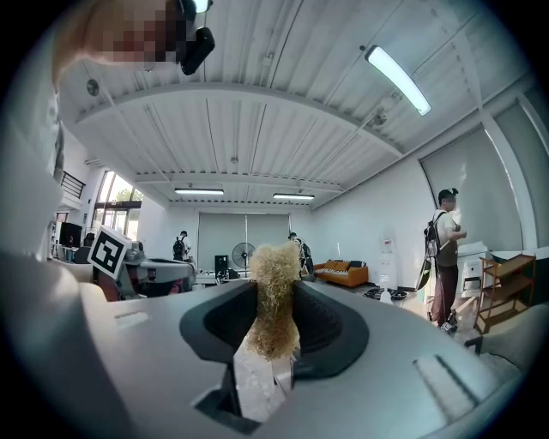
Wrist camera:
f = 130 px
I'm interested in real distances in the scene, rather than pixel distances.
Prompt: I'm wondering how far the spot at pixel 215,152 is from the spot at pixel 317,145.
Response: 1.75 m.

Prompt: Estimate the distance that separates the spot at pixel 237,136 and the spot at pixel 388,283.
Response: 3.88 m.

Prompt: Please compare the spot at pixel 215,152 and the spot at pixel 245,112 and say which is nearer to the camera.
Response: The spot at pixel 245,112.

